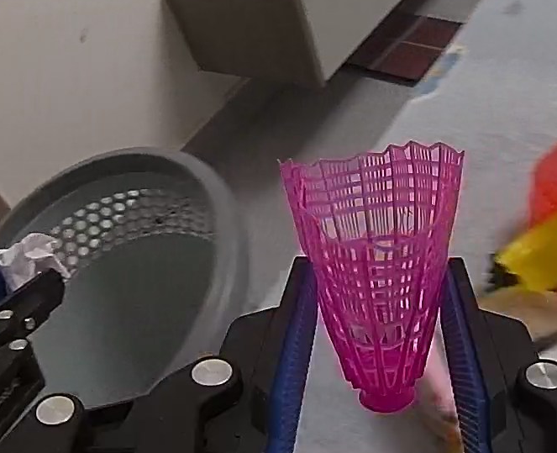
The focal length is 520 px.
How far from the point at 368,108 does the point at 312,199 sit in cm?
98.3

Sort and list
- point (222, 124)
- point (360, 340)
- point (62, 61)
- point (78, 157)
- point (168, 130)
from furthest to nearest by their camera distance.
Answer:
1. point (222, 124)
2. point (168, 130)
3. point (78, 157)
4. point (62, 61)
5. point (360, 340)

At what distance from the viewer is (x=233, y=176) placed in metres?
1.077

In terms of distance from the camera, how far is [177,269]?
0.494m

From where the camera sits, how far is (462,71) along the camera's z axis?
378 mm

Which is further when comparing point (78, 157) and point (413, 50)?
point (413, 50)

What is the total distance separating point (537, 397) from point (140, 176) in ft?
1.285

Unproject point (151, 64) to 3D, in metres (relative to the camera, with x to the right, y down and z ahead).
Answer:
(-0.251, -0.300, 0.938)

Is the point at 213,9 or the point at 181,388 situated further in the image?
the point at 213,9

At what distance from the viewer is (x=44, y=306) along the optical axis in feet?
0.693

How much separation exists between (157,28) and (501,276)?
0.861 metres

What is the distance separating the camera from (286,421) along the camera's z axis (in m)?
0.081

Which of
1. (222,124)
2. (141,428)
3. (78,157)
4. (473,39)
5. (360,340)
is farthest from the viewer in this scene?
(222,124)

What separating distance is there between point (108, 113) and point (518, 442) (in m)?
0.935

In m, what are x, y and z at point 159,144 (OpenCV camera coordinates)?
(-0.243, -0.159, 1.014)

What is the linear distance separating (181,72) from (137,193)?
0.630 metres

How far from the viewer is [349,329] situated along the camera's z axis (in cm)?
12.1

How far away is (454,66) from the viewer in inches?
15.12

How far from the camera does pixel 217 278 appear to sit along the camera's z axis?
297 mm

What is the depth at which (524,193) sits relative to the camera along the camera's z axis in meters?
0.288

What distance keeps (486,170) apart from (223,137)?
2.887 ft

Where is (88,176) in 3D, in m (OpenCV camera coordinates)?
(-0.167, -0.039, 0.431)

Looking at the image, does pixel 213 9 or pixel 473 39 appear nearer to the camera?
pixel 473 39
